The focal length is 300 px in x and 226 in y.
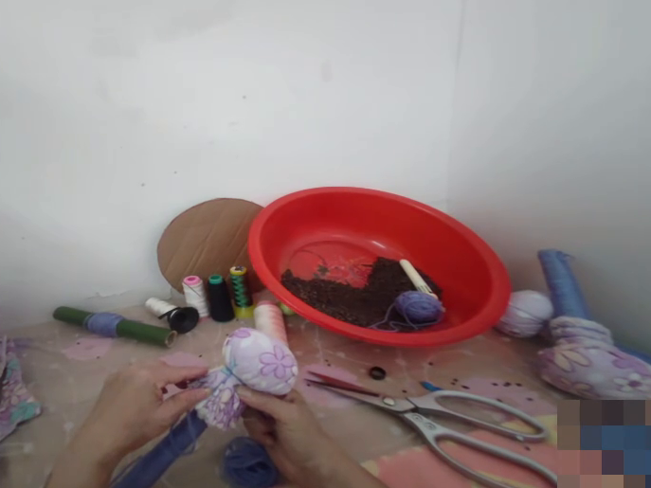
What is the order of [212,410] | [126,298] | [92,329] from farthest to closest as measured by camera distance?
[126,298] → [92,329] → [212,410]

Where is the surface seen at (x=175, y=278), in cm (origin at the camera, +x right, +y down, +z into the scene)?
(-28.2, 9.6, 53.5)

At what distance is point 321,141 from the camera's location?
62.4 centimetres

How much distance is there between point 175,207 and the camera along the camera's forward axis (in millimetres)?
537

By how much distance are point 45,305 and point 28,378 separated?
0.649 feet

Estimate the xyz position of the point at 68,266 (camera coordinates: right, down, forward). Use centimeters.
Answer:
(-49.1, 6.7, 46.2)

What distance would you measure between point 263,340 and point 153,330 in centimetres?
32.1

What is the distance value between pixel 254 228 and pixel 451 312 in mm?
355

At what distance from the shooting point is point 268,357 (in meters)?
0.30

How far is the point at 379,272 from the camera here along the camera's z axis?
0.69 meters

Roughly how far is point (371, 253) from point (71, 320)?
644 millimetres

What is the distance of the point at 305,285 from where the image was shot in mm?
611

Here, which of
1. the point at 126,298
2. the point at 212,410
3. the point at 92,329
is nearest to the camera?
the point at 212,410

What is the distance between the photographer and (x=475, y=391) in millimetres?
485

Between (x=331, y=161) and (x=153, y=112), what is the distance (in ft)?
1.23

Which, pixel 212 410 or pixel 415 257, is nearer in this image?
pixel 212 410

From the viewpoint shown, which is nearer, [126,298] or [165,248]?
[165,248]

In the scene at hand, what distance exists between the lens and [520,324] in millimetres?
572

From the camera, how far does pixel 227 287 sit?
1.804ft

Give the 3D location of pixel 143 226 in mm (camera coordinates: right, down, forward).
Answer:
(-349, -42, 516)

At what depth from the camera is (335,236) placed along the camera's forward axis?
65.4cm

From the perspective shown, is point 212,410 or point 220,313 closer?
point 212,410

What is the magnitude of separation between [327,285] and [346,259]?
100 mm
